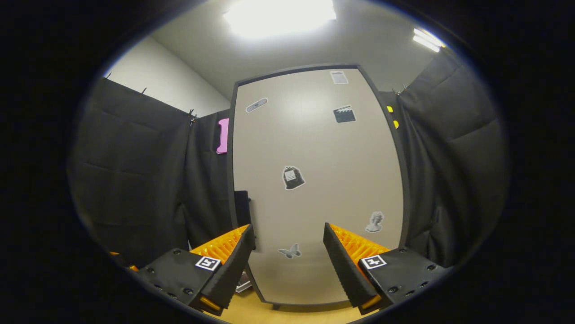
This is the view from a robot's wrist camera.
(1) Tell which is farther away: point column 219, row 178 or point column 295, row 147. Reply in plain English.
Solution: That would be point column 219, row 178.
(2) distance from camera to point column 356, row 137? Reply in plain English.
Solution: Looks like 25.0 cm.
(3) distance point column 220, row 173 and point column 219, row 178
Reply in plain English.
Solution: They're about 4.4 cm apart.
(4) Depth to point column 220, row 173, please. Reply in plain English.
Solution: 95.1 cm.
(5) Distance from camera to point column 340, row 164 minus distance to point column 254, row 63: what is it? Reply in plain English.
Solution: Something like -132.6 cm.
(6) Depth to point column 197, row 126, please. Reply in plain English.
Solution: Approximately 106.6 cm.
